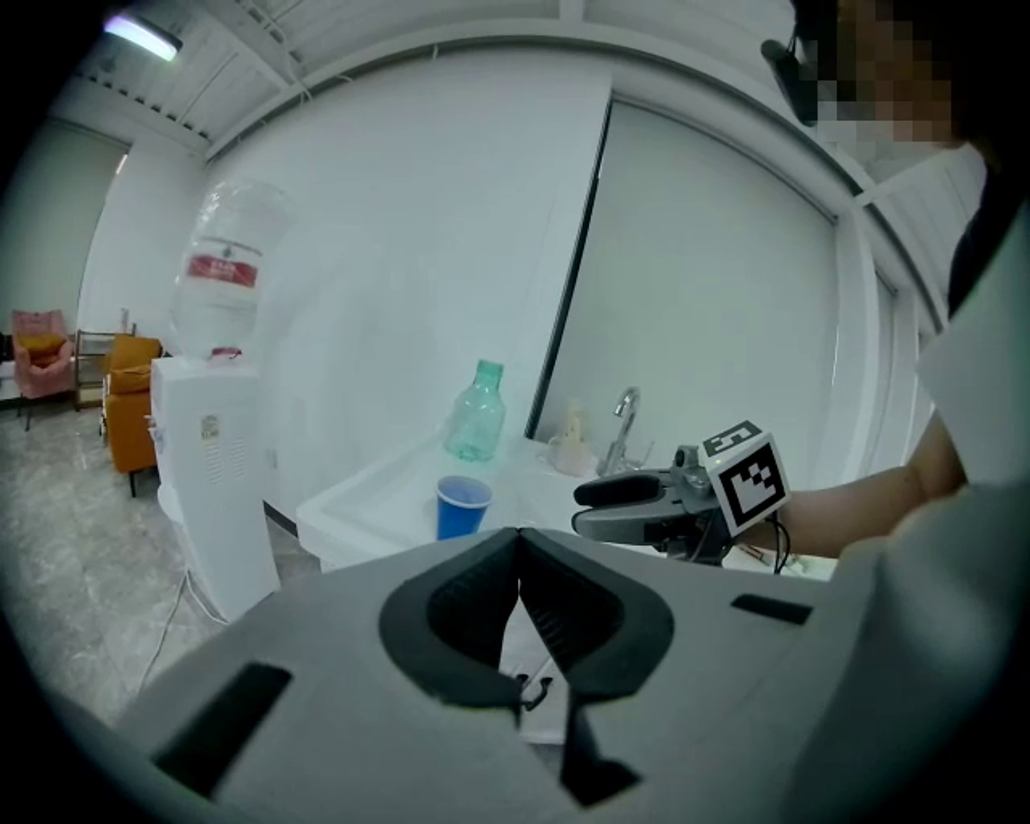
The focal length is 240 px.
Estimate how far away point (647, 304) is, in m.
0.759
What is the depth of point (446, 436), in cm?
62.0
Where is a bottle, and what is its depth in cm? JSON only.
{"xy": [473, 433], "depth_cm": 56.5}
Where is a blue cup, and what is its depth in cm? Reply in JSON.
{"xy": [462, 499], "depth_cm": 29.0}
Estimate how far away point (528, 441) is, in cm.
70.4
